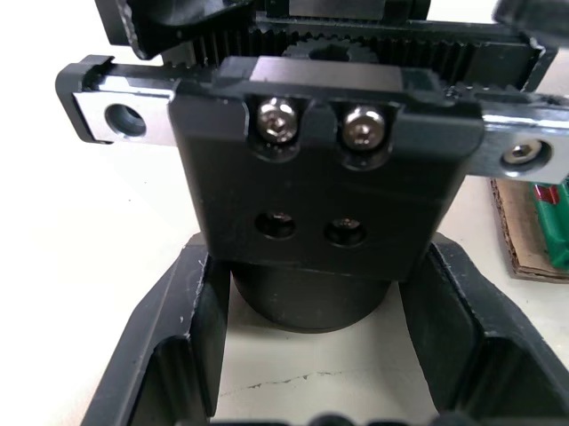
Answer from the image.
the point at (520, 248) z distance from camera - 102 millimeters
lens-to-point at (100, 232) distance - 109 millimeters
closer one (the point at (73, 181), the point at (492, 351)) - the point at (492, 351)
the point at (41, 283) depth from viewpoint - 97 millimeters
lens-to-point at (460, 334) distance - 60 millimeters
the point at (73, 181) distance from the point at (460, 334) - 127 millimeters
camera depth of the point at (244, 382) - 81 millimeters
